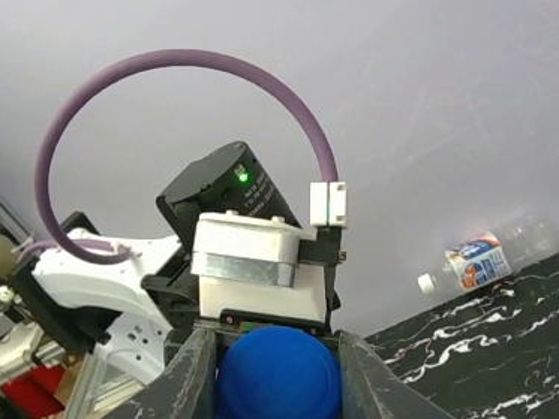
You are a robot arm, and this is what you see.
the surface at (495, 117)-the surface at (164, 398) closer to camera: surface at (164, 398)
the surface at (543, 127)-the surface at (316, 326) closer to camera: surface at (316, 326)
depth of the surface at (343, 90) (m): 0.767
